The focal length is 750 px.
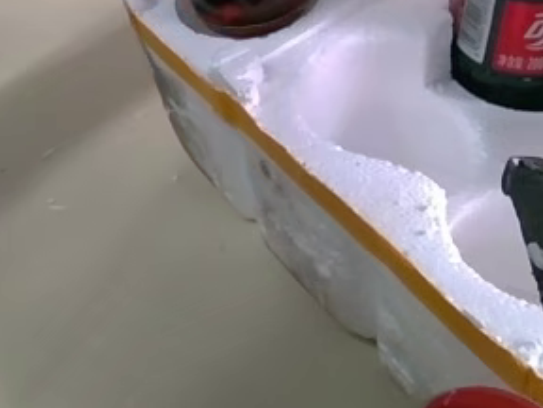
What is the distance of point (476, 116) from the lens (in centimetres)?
29.8

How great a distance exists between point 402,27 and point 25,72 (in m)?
0.245

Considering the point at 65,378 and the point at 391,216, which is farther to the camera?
the point at 65,378

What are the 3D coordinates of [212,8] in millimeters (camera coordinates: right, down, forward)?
(-24, -80, 302)

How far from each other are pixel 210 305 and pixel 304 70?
4.38 inches

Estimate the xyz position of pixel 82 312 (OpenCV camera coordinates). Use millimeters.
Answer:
(-84, 49, 331)

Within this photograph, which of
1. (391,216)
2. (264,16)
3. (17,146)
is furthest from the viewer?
(17,146)

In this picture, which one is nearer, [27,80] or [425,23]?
[425,23]

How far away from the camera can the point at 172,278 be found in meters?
0.339

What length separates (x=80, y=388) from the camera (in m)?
0.308

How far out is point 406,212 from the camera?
236 millimetres

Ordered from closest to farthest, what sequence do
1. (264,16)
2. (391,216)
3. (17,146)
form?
(391,216)
(264,16)
(17,146)

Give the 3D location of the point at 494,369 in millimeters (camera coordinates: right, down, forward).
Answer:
(58, 43, 214)

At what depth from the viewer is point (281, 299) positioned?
329mm

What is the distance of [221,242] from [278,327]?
0.051 m

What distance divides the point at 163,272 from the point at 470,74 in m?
0.155

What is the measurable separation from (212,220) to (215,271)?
2.9 cm

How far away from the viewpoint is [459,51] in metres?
0.301

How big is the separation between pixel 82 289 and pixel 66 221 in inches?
1.62

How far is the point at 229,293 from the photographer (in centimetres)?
33.3

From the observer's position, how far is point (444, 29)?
29.8 cm

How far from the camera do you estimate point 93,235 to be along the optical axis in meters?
0.357
